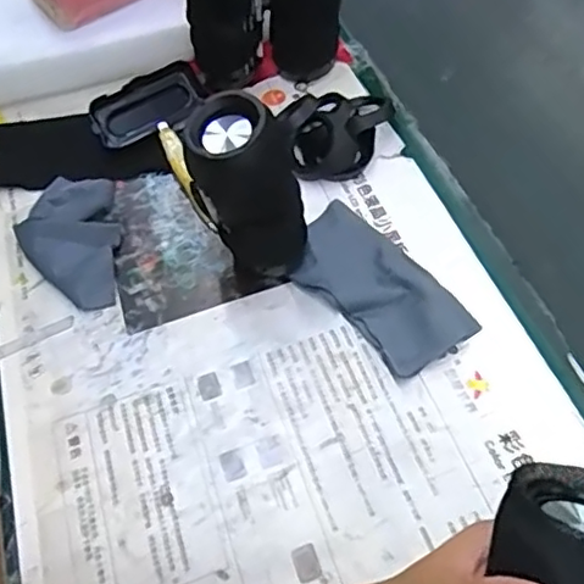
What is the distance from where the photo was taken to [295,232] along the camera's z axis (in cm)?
51.6

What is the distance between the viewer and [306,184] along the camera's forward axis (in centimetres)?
59.1

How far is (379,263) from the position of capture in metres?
0.54

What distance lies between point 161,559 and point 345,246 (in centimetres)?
25.8

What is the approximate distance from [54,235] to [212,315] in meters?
0.15

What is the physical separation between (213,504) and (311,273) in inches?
7.28

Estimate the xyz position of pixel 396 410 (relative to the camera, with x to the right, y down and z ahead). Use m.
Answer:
(0.071, 0.079, 0.491)

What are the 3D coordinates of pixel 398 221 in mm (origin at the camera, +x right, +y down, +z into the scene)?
(87, -59, 573)

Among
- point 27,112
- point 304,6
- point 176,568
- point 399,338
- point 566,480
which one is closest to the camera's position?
point 566,480

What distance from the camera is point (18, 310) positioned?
55.0 centimetres

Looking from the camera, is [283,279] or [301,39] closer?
[283,279]

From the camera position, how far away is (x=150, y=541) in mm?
454

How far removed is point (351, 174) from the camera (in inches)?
23.56

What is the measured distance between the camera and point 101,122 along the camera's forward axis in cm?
62.8

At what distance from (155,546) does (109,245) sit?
23.4cm

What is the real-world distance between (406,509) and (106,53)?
1.627 ft

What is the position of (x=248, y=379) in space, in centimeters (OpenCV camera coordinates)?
(-3.2, 6.1, 50.9)

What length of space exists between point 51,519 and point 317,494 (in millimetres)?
171

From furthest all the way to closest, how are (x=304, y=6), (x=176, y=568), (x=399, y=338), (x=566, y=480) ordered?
(x=304, y=6), (x=399, y=338), (x=176, y=568), (x=566, y=480)

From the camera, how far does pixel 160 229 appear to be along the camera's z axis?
23.12 inches

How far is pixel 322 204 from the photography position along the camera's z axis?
59.2cm

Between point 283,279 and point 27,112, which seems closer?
point 283,279

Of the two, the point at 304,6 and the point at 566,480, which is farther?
the point at 304,6
